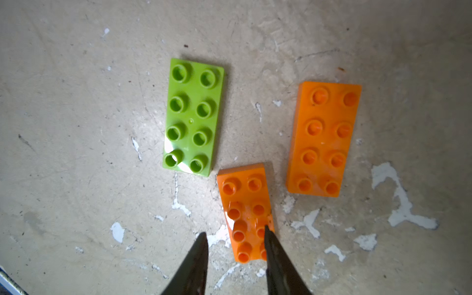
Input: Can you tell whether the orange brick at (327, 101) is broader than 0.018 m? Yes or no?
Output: yes
